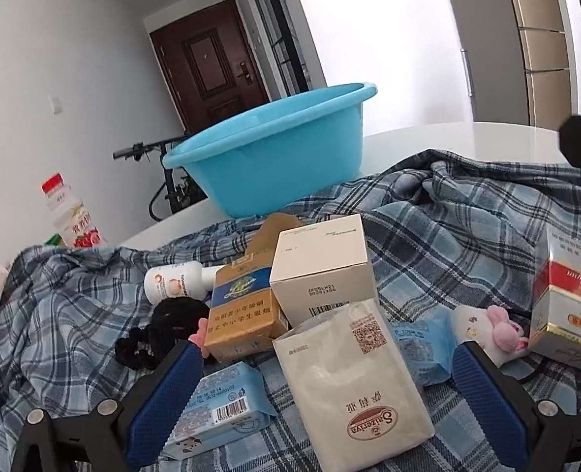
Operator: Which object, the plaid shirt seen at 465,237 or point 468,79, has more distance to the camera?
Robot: Point 468,79.
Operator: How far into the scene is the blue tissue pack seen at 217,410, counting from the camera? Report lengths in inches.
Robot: 6 in.
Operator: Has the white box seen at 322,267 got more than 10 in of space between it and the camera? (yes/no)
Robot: No.
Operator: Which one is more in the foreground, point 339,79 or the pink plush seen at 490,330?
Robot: The pink plush seen at 490,330.
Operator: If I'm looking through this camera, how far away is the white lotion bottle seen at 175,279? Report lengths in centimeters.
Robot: 26 cm.
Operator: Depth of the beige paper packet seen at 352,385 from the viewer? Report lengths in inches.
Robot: 5 in.
